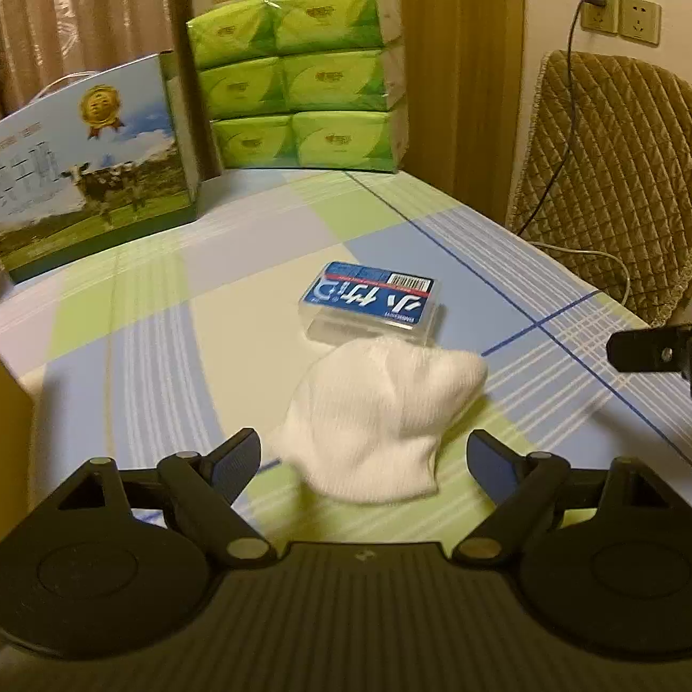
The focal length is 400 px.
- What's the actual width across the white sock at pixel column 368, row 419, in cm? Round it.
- roughly 8 centimeters
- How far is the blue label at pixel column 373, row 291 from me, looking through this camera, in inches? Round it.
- Looks like 10 inches.
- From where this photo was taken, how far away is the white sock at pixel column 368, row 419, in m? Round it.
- Close to 0.19 meters.
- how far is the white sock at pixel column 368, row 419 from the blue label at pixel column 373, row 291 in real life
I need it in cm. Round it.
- It's about 10 centimeters.
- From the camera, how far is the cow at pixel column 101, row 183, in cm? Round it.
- 34 centimeters, roughly.
